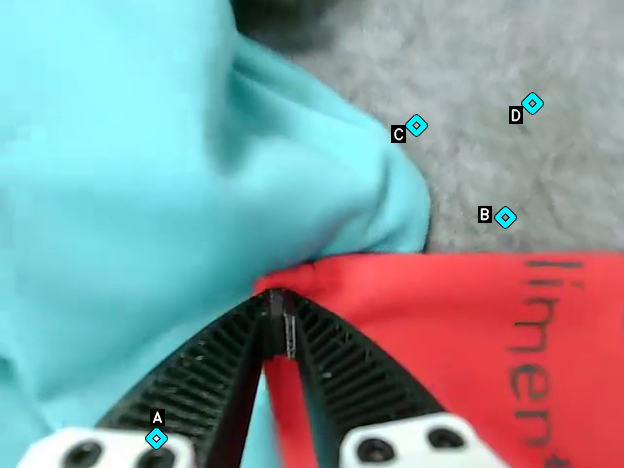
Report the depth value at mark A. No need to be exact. Approximately 75 mm.
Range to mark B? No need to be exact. 148 mm or so.
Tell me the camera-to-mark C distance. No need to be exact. Mark C sits about 154 mm away.
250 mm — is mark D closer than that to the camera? yes
